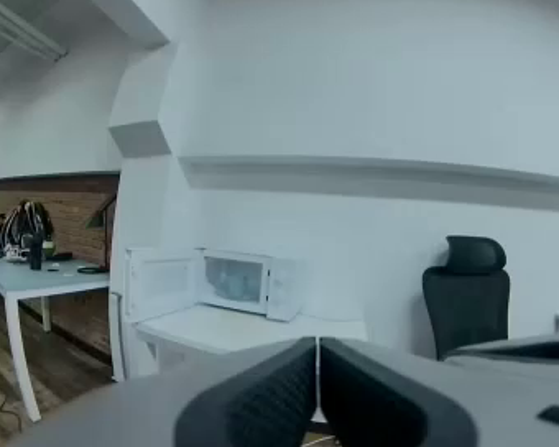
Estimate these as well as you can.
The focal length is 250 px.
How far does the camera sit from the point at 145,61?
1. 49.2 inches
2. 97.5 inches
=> 1
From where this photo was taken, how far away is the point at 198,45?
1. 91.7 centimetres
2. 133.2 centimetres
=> 2
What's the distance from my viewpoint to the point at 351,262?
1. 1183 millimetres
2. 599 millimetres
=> 1
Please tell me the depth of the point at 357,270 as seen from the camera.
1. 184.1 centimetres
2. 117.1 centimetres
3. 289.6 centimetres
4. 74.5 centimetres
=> 2
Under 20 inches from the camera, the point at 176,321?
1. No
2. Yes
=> 1
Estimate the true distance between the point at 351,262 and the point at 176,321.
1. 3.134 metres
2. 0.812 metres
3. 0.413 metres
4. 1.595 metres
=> 2
